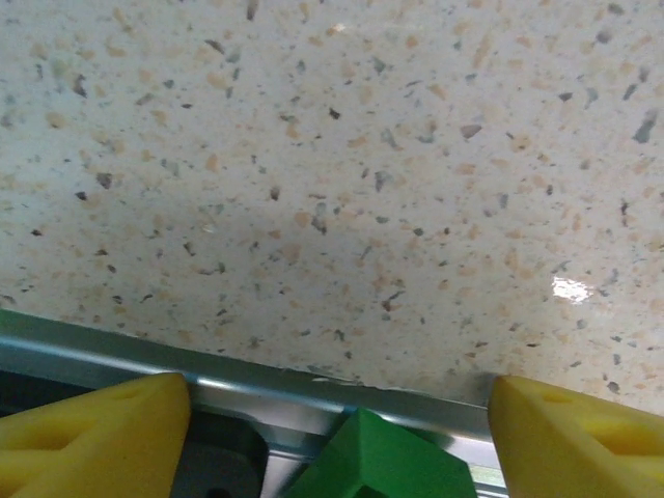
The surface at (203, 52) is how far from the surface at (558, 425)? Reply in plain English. The surface at (203, 52) lies at a distance from the surface at (558, 425) of about 88mm.
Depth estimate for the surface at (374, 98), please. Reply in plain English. In this image, the depth of the surface at (374, 98) is roughly 73mm.
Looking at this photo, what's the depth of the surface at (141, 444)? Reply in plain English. By my estimate, the surface at (141, 444) is 73mm from the camera.
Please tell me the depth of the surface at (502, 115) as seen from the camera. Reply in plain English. The z-distance from the camera to the surface at (502, 115) is 74mm.
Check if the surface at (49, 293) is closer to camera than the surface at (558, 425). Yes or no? no
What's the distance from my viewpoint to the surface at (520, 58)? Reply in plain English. The camera is separated from the surface at (520, 58) by 70mm.
